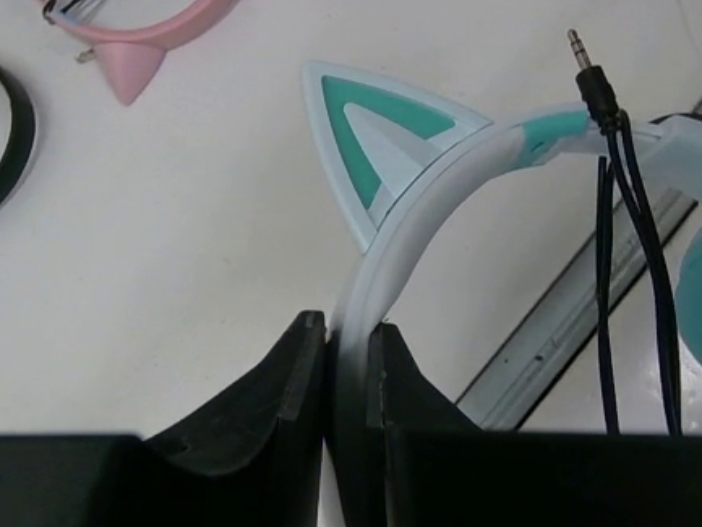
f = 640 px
Query: Depth reading at the spot at [503, 28]? I need it in mm. No need to be exact.
Result: Roughly 474 mm
Query: What's the difference between how far the spot at [563, 188] is and how far the spot at [394, 383] is from the camera? I need it in mm. No need to be exact.
Result: Roughly 345 mm
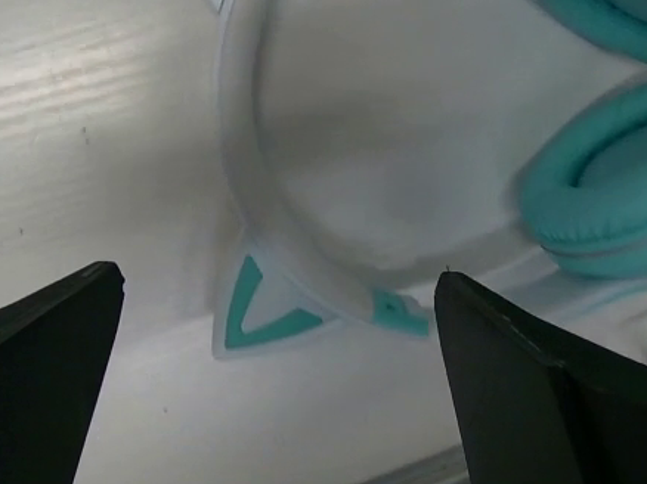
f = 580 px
Query: Depth reading at the spot at [310, 446]? I need it in mm. No need to be exact.
Result: Roughly 263 mm
Query: What's the difference between how far the spot at [374, 149] is and how far the spot at [627, 227] is from the camera? I need it in mm. No need to be exact.
Result: Roughly 37 mm
